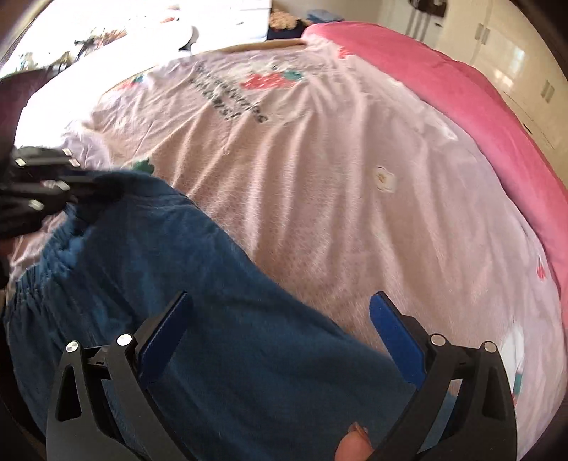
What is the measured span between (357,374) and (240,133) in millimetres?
241

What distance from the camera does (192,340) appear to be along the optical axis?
10.5 cm

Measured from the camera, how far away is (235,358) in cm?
10.5

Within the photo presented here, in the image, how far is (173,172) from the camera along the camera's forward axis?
0.609ft

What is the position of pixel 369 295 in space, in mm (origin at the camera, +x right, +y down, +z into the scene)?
(64, 46, 147)

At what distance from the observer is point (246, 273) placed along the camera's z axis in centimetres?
12.4

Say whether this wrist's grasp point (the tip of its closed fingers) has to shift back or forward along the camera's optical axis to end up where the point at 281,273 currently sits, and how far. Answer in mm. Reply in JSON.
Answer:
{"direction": "forward", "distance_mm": 21}

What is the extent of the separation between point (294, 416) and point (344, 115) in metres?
0.315

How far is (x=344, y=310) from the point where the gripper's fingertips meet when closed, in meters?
0.048

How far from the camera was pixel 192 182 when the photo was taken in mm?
182

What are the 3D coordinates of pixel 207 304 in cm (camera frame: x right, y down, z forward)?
(-4.2, 4.0, 11.5)

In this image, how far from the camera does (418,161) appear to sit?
222 millimetres

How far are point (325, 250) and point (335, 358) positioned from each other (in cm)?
8.0

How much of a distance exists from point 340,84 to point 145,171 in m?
0.335

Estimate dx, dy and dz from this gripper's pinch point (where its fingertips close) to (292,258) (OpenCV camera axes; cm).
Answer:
(0.7, -1.9, 2.7)

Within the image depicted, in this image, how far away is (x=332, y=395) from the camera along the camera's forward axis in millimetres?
99

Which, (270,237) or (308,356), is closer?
(308,356)

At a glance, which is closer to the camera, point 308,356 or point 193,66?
point 308,356

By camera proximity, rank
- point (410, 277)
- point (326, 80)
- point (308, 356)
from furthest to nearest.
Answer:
point (326, 80) → point (410, 277) → point (308, 356)

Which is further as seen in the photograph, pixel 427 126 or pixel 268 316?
pixel 427 126

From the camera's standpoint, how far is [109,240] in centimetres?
12.1

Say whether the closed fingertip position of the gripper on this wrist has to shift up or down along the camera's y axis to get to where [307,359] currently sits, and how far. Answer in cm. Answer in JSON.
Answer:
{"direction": "down", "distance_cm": 3.5}

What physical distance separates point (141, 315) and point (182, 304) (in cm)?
4.7

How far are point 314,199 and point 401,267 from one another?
94mm

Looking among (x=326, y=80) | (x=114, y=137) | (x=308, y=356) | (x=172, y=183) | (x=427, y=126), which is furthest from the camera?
(x=326, y=80)

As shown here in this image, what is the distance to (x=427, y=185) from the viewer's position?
206mm

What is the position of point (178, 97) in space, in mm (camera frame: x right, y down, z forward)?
(-159, -208, 257)
